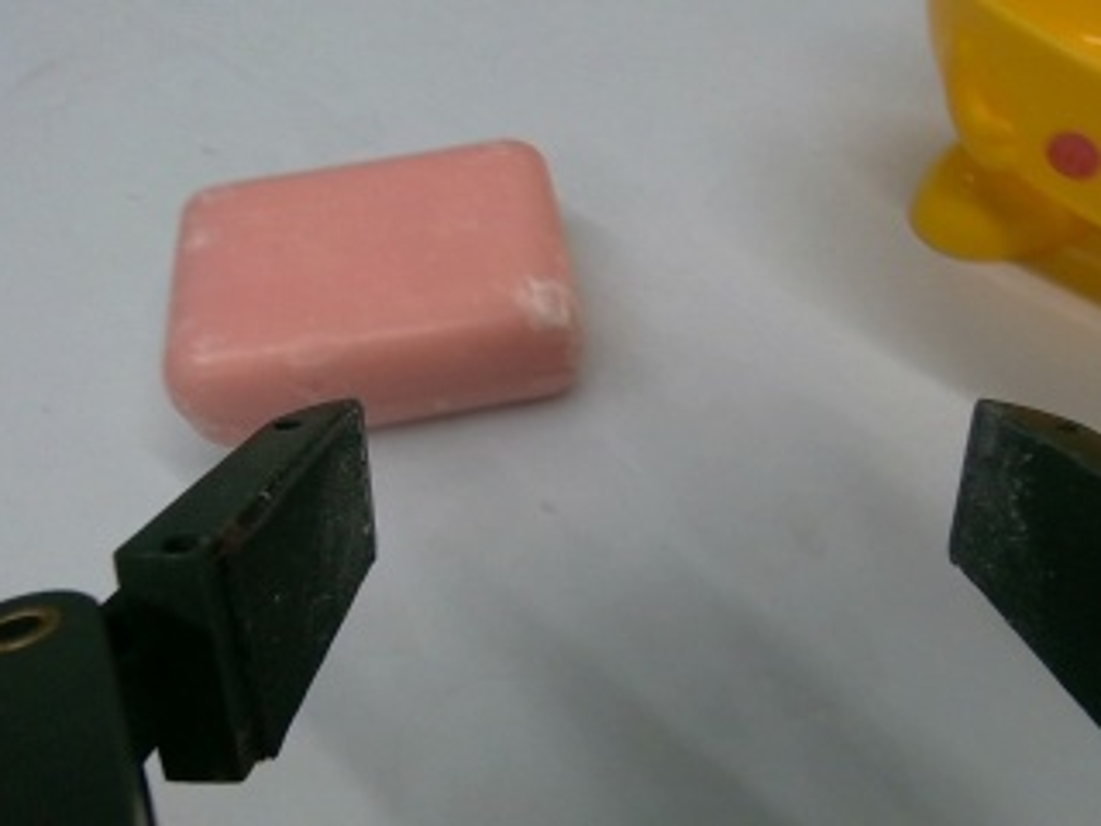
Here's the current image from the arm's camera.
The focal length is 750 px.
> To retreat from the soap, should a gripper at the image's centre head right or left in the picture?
Right
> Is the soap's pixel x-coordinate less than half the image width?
Yes
